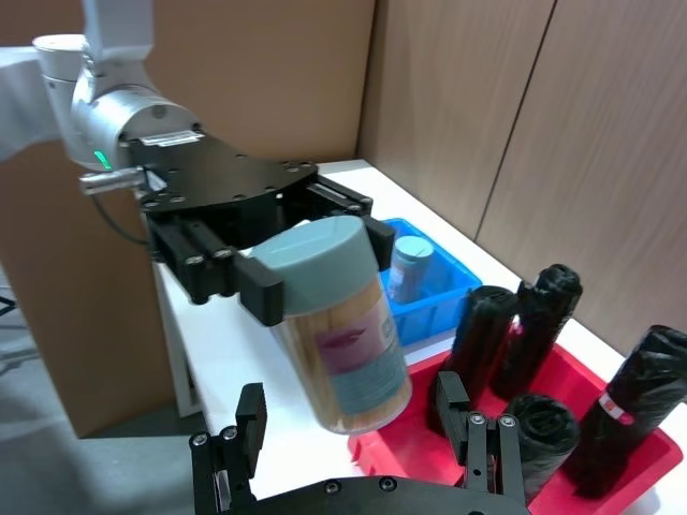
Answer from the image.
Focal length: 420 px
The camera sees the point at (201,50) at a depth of 71.0 centimetres.
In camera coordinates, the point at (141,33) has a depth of 23.0 centimetres.
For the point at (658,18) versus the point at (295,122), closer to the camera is the point at (658,18).
